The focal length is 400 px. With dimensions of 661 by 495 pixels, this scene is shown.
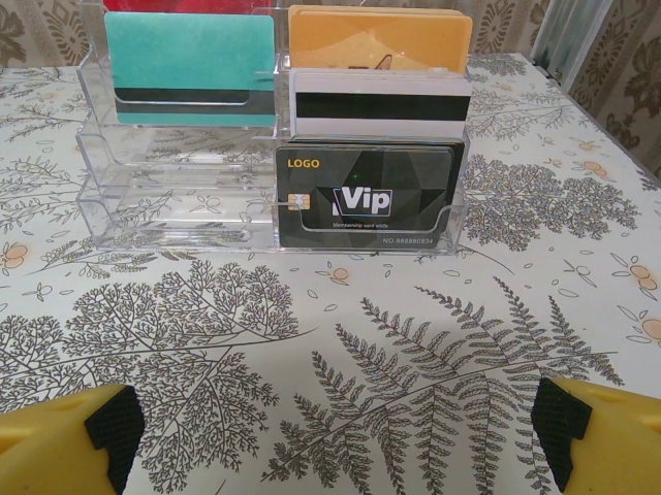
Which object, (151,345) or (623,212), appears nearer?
(151,345)

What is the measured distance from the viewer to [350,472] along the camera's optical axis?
0.491ft

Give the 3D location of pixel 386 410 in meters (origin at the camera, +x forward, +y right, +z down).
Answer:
(0.165, 0.022, 0.067)

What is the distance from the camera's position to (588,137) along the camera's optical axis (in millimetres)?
309

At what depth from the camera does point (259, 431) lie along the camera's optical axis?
0.158 meters

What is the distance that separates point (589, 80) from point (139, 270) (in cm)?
46.8

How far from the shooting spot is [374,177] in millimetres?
200

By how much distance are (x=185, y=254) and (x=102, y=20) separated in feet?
0.416

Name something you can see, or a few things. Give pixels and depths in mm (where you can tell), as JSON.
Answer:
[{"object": "white card", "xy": [377, 103], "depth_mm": 197}, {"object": "metal frame post", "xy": [553, 36], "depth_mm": 420}, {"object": "clear stand", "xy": [176, 211]}, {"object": "orange card", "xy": [377, 36], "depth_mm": 198}, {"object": "red card", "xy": [186, 4]}, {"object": "black card", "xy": [367, 196], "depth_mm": 205}]

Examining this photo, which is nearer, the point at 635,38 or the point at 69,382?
the point at 69,382

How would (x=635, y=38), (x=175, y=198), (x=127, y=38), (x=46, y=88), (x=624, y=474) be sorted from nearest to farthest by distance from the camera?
(x=624, y=474)
(x=127, y=38)
(x=175, y=198)
(x=46, y=88)
(x=635, y=38)

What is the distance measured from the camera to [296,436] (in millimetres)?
158

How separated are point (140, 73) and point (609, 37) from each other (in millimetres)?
430

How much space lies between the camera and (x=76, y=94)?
32.9 centimetres

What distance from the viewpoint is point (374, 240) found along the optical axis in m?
0.219

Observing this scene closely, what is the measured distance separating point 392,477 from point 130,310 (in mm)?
139

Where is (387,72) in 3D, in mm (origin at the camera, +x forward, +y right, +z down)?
(199, 27, -87)

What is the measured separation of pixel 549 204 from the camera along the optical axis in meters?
0.255
